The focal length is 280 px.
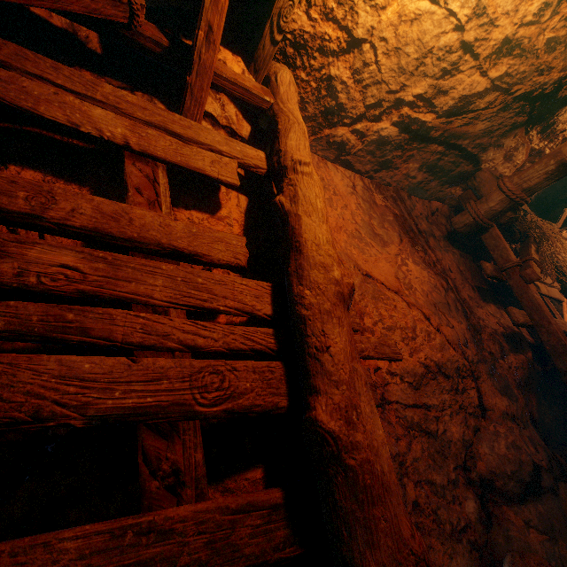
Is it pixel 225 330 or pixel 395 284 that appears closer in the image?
pixel 225 330

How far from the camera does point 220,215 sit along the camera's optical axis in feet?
7.03

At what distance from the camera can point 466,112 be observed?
346cm

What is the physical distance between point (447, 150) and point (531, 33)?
1.40m

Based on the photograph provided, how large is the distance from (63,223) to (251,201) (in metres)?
1.42

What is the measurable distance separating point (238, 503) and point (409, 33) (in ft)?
12.9

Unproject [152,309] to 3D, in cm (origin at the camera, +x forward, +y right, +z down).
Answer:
(138, -64, 13)

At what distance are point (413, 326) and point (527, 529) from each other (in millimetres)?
1840

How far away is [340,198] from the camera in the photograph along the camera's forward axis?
380cm

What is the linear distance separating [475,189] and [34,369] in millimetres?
5570

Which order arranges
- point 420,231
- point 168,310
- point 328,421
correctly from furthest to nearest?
point 420,231
point 168,310
point 328,421

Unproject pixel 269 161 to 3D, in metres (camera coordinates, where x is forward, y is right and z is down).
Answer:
(2.34, -0.11, -1.01)

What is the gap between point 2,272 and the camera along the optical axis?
1.08 meters

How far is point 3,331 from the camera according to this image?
1.01 m

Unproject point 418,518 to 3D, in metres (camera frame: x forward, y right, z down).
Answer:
(2.11, 1.01, 1.75)

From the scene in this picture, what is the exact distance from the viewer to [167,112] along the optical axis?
2.01 meters

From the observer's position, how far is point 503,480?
2.62 meters

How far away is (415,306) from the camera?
3.11 metres

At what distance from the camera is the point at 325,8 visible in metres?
2.49

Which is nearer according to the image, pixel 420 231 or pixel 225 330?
pixel 225 330

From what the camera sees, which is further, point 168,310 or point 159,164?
point 159,164

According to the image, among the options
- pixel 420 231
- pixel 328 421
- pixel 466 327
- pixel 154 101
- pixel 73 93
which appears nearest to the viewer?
pixel 328 421

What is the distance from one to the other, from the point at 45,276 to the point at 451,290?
427 cm
